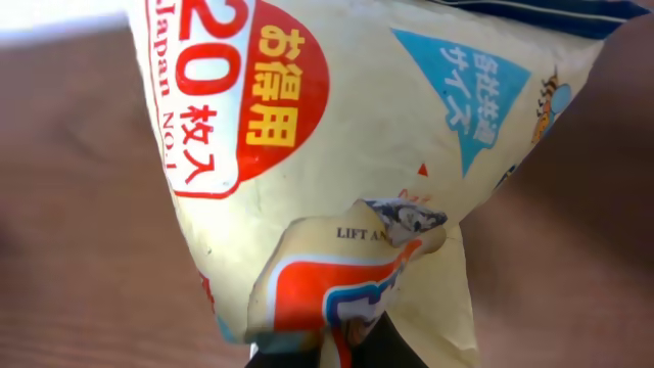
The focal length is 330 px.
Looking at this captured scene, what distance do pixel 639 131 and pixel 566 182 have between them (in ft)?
0.165

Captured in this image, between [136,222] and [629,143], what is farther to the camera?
[136,222]

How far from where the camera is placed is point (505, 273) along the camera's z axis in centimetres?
20.1

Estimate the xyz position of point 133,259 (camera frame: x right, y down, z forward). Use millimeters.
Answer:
(-149, 60, 257)

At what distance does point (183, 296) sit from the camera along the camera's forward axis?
0.244 meters

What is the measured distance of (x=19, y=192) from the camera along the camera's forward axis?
290mm

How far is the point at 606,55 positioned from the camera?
205mm

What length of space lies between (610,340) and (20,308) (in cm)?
42.2

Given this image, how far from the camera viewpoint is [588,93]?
0.671 ft

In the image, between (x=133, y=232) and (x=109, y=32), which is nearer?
(x=133, y=232)

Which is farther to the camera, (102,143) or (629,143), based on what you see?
(102,143)

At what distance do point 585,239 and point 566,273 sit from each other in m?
0.023

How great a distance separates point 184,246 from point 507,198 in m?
0.227

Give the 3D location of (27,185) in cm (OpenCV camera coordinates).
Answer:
(-26.2, 0.3, 29.0)

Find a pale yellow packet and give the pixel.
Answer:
[337, 133]

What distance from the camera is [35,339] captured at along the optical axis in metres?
0.265

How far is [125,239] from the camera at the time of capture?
0.261 metres

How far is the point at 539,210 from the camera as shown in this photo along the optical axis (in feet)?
0.663
